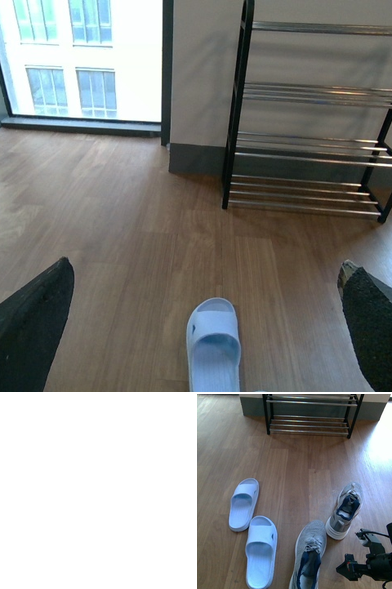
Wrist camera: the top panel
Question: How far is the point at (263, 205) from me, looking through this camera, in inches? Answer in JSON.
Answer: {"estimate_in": 40.7}

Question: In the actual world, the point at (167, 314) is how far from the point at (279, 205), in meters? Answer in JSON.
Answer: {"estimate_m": 0.523}

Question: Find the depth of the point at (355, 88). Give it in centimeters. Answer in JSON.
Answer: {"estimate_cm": 103.9}

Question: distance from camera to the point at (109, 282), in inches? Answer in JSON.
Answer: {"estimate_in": 28.8}

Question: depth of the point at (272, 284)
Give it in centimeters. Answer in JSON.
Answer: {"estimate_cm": 75.9}

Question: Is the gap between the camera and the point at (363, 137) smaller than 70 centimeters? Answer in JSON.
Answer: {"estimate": false}

